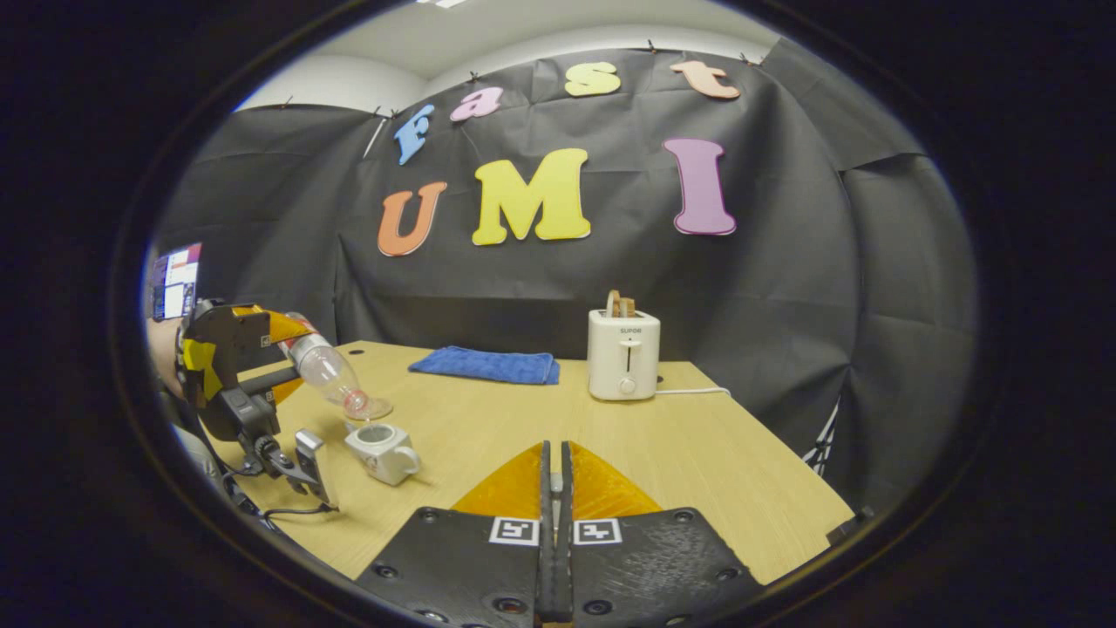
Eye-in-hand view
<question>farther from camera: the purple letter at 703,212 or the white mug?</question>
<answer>the purple letter</answer>
